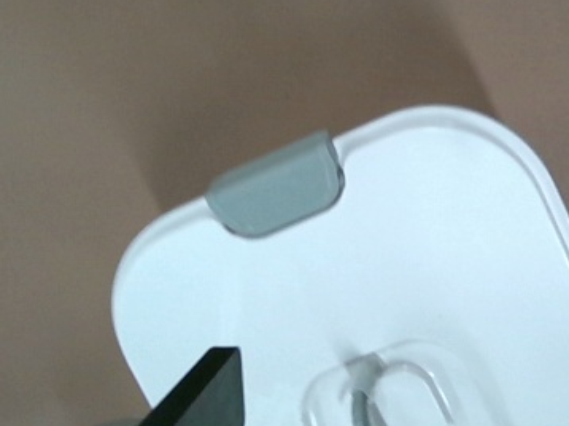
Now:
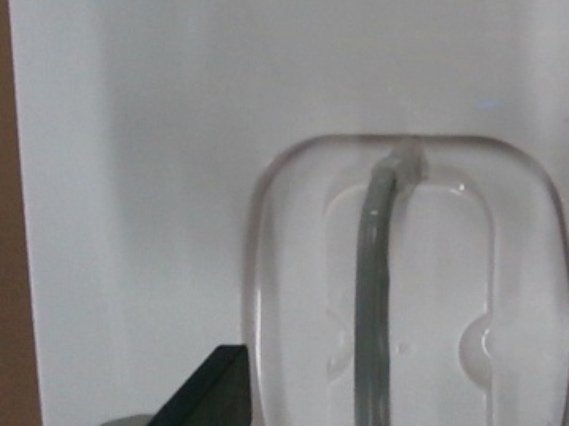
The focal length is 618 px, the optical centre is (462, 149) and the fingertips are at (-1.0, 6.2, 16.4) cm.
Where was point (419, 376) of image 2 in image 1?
out of view
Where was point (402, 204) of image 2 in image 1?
[379, 387]
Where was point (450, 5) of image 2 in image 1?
[354, 284]
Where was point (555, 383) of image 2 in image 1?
out of view
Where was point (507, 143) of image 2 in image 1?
[416, 338]
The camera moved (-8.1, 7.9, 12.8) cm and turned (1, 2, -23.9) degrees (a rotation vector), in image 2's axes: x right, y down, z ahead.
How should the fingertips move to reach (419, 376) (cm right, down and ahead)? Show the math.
Match in image 1: out of view, so can't triangulate
Estimated depth ~ 18.2 cm
Right of the camera = (x - centre x) * depth / focal length = (419 - 462) * 18.2 / 618 = -1.3 cm
Down from the camera = (y - centre y) * depth / focal length = (376 - 149) * 18.2 / 618 = 6.7 cm
From the fingertips = (right, down, depth) - fingertips = (-1.3, 6.7, 18.2) - (-1.0, 6.2, 16.4) = (-0.3, 0.5, 1.8) cm
Between the fingers? no
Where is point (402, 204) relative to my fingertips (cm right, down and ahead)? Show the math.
Match in image 1: (379, 387)
Lens distortion: small
Corrected for the turn = (379, 387) rotated by (-1, -2, 23.9) degrees = (264, 342)
Disparity in x = 264 - 402 = -138 px
Pixels from centre = 264 - 462 = -198 px
Depth = (focal length * move right - pixels from centre * move ahead) / disparity = (618 * (-8.1) - (-198) * 12.8) / (-138) = (-5005.8 - (-2534.4)) / (-138) = -2471.4 / (-138) = 17.9 cm
Right of the camera = (x - centre x) * depth / focal length = (402 - 462) * 17.9 / 618 = -1.7 cm
Down from the camera = (y - centre y) * depth / focal length = (204 - 149) * 17.9 / 618 = 1.6 cm
From the fingertips = (right, down, depth) - fingertips = (-1.7, 1.6, 17.9) - (-1.0, 6.2, 16.4) = (-0.7, -4.6, 1.5) cm
Between the fingers? no
